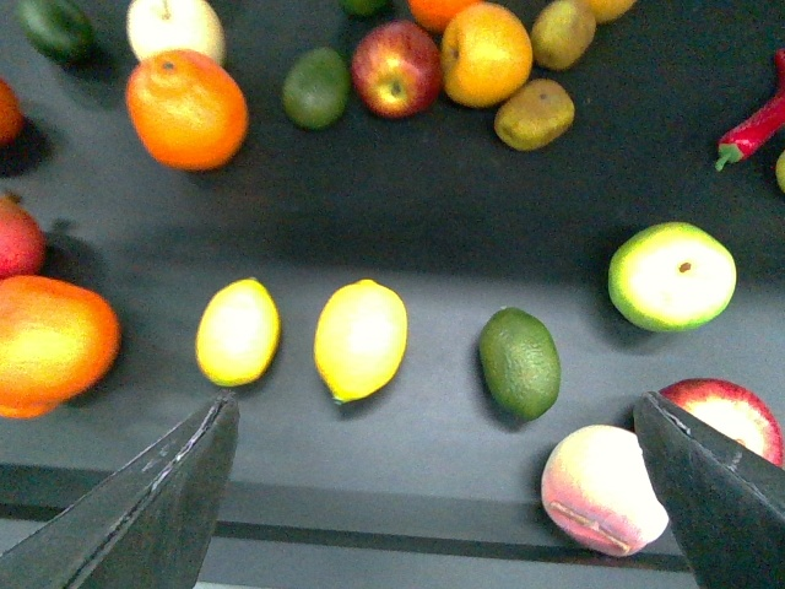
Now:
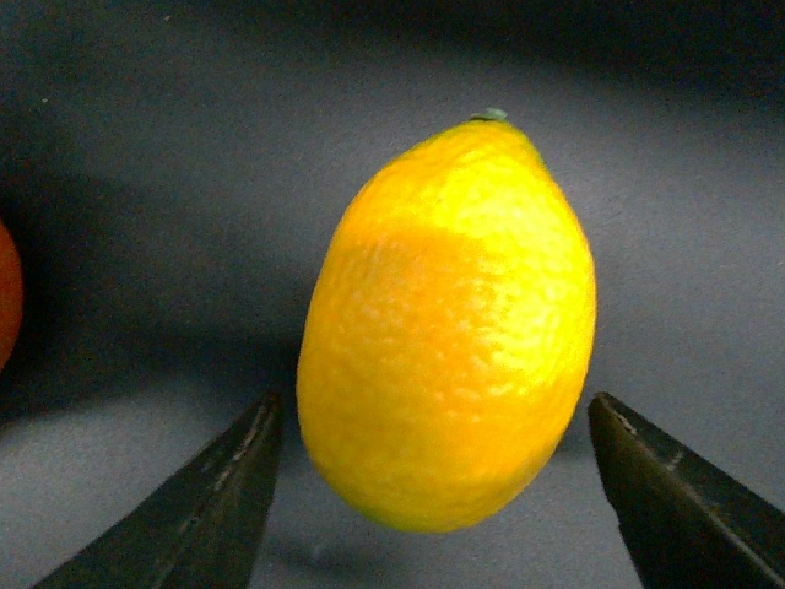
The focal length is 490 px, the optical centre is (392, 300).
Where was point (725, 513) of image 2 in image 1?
on the gripper
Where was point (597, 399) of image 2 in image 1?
on the gripper
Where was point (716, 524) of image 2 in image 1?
on the gripper
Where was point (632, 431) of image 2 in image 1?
on the gripper
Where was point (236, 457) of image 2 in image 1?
on the gripper
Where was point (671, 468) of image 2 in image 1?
on the gripper
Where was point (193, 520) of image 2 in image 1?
on the gripper
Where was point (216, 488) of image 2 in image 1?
on the gripper
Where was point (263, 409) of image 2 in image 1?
on the gripper
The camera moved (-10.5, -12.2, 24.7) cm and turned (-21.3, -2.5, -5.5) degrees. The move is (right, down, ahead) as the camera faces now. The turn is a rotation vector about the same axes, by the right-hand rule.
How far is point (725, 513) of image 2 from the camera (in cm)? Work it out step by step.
In image 1: it moves with the camera, so can't triangulate
Depth by eye ~ 6.5 cm
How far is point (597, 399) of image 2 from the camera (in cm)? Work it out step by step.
In image 1: it moves with the camera, so can't triangulate
Depth by eye ~ 9.8 cm
